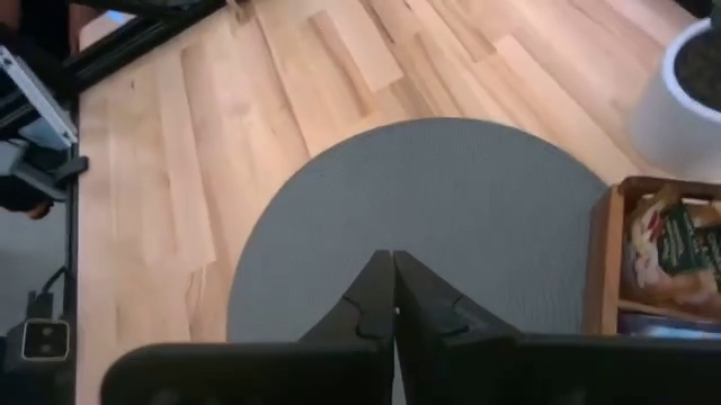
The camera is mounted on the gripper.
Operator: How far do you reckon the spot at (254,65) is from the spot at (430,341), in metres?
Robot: ~0.508 m
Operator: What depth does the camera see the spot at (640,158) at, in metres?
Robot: ~0.302 m
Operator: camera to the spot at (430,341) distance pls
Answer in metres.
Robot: ~0.067 m
